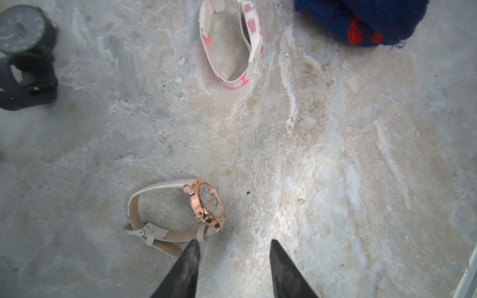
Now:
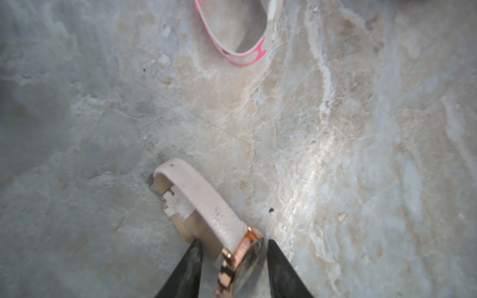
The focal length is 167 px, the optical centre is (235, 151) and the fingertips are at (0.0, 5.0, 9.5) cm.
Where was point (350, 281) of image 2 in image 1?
[305, 252]
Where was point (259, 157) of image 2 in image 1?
[241, 153]
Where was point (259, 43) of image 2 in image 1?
[243, 75]
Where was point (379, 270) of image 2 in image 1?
[327, 245]
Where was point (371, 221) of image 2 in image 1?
[322, 207]
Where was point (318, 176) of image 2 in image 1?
[284, 171]
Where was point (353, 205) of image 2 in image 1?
[308, 194]
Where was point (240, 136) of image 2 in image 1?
[228, 137]
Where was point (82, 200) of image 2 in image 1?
[109, 175]
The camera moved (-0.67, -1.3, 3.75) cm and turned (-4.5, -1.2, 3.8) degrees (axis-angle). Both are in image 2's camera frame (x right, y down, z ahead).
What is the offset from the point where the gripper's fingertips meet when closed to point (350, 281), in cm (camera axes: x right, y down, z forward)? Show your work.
Same point in image 1: (305, 252)
Lens distortion: small
Corrected for the turn = (305, 252) rotated by (4.5, 1.2, -3.8) degrees = (312, 231)
Parallax in y = 231 − 281 = -50 px
Pixels from centre = 231 − 151 = 80 px
Depth = (focal length × move down − pixels from centre × move ahead) ÷ parallax = (167 × (-1.3) − 80 × 3.75) ÷ (-50) = (-217.1 − 300) ÷ (-50) = -517.1 ÷ (-50) = 10.3 cm
Right of the camera ≈ 7.1 cm
Down from the camera ≈ 7.5 cm
Offset = (right, down, depth) − fingertips = (7.1, 7.5, 10.3) − (0.0, 5.0, 9.5) = (7.1, 2.5, 0.8) cm
Is that point where the fingertips would close? no
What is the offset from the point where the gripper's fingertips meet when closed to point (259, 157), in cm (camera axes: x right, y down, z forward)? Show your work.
Same point in image 1: (241, 153)
Lens distortion: small
Corrected for the turn = (241, 153) rotated by (4.5, 1.2, -3.8) degrees = (244, 139)
Parallax in y = 139 − 157 = -18 px
Pixels from centre = 139 − 151 = -12 px
Depth = (focal length × move down − pixels from centre × move ahead) ÷ parallax = (167 × (-1.3) − (-12) × 3.75) ÷ (-18) = (-217.1 − (-45)) ÷ (-18) = -172.1 ÷ (-18) = 9.6 cm
Right of the camera = (x − centre x) × depth ÷ focal length = (259 − 235) × 9.6 ÷ 167 = 1.4 cm
Down from the camera = (y − centre y) × depth ÷ focal length = (157 − 151) × 9.6 ÷ 167 = 0.3 cm
Offset = (right, down, depth) − fingertips = (1.4, 0.3, 9.6) − (0.0, 5.0, 9.5) = (1.4, -4.7, 0.1) cm
Is that point where the fingertips would close? no
